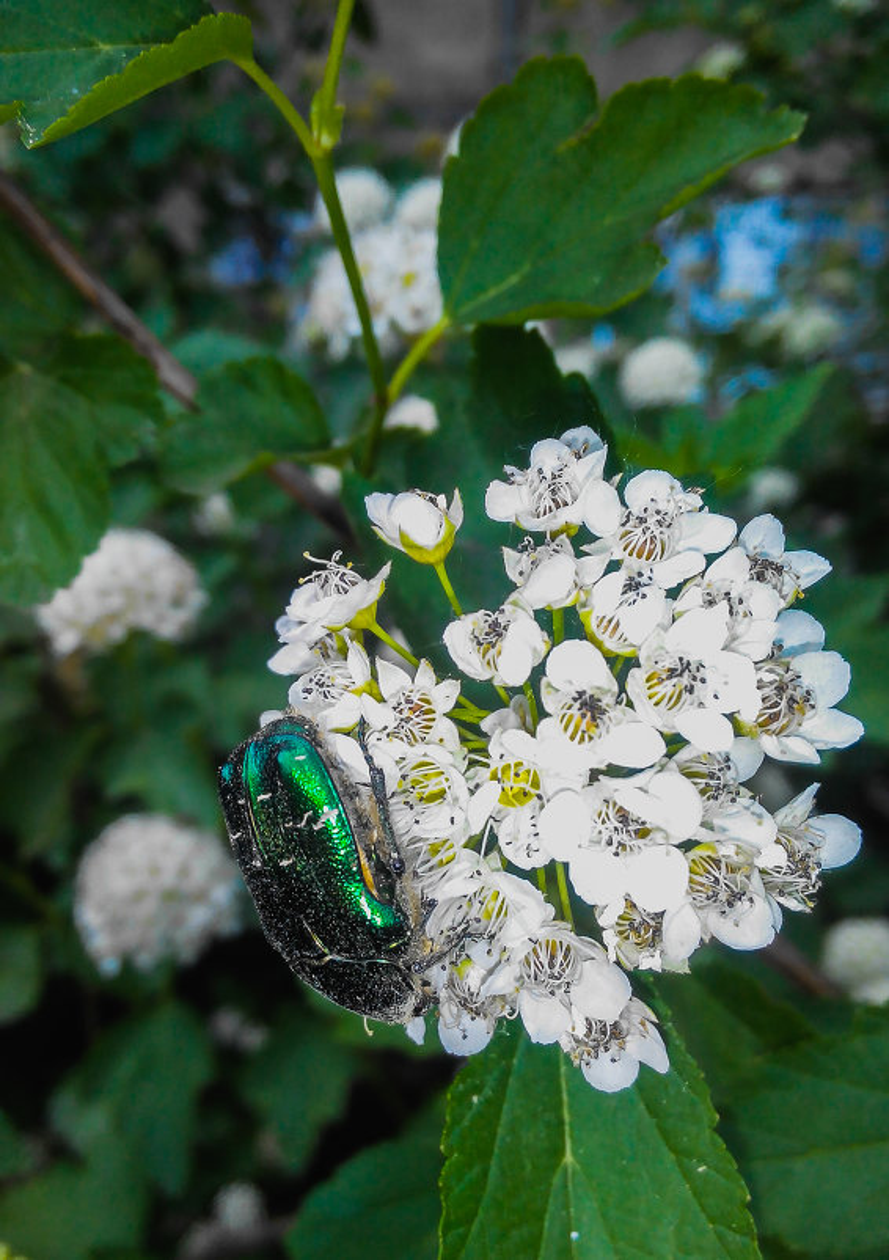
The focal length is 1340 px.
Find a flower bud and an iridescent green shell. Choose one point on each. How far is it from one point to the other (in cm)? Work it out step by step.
Flower bud: at (417, 522), depth ≈ 8.1 cm
Iridescent green shell: at (324, 871), depth ≈ 7.7 cm
Gap in the image plane ≈ 2.1 cm
Depth gap = 8.1 - 7.7 = 0.4 cm
Distance = √(gap in the image plane² + depth gap²) = √(2.1² + 0.4²) = 2.1 cm
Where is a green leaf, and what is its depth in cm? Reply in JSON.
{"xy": [583, 187], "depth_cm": 9.0}
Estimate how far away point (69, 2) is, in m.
0.081
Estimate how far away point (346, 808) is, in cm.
7.7
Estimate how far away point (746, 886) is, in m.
0.076
